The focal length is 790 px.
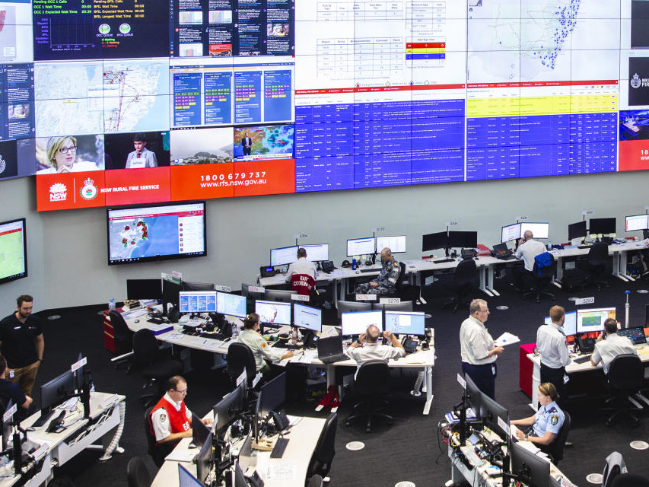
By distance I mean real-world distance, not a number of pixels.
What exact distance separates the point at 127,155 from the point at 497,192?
5809 millimetres

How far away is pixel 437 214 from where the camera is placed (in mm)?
12483

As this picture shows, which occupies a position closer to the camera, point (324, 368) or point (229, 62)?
point (324, 368)

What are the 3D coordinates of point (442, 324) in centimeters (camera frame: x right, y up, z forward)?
(162, -111, 1080)

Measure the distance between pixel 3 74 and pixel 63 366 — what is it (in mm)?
3800

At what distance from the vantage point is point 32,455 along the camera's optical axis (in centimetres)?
623

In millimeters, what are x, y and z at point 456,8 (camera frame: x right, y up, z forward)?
(1989, 3526, 11811)

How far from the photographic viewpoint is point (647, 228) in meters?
13.0

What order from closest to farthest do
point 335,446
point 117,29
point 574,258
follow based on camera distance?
point 335,446, point 117,29, point 574,258

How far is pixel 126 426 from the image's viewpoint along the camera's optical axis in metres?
7.98

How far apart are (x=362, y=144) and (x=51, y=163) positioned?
4461 mm

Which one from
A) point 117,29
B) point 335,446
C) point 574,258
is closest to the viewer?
point 335,446

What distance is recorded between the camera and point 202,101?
11126mm

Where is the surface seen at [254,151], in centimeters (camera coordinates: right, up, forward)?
(-102, 133, 1143)

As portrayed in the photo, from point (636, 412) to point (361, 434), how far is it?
2815mm

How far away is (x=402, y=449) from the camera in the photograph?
7375mm

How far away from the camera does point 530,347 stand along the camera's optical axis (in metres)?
8.48

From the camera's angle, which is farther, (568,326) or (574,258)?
(574,258)

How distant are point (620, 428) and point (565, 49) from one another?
22.3 feet

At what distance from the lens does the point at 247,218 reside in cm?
1180

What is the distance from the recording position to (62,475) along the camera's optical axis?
679 centimetres

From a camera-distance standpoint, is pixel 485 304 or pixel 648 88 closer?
pixel 485 304

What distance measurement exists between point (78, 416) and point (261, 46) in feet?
20.2
